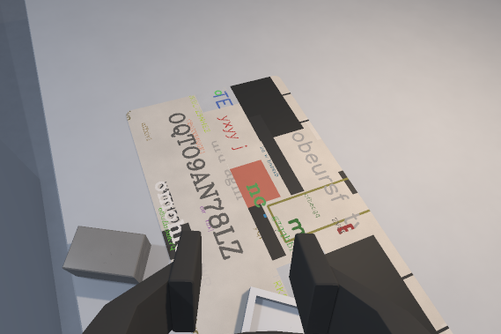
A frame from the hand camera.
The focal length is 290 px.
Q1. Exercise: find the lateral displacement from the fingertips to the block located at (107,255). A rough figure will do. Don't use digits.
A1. left: thirteen centimetres

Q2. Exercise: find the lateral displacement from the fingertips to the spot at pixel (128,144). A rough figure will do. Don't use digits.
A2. left: fourteen centimetres

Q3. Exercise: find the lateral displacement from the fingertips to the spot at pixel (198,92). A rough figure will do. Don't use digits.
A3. left: five centimetres

